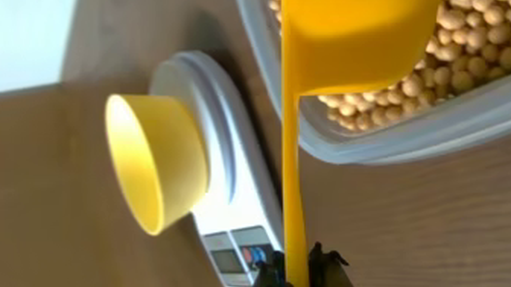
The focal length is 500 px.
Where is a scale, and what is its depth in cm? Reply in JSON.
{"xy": [238, 214], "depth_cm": 40.3}
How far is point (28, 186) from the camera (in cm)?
106.9
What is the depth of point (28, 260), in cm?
103.4
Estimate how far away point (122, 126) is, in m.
0.43
